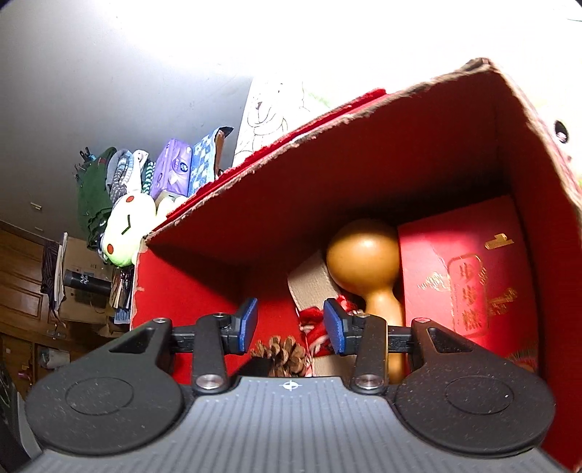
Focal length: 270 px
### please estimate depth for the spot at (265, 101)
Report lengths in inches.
16.3 inches

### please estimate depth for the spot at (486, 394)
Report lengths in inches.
1.7 inches

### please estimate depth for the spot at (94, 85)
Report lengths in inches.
18.0 inches

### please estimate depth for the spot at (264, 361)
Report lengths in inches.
8.1 inches

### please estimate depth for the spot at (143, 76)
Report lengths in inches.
18.4 inches

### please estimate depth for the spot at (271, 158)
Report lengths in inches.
5.2 inches

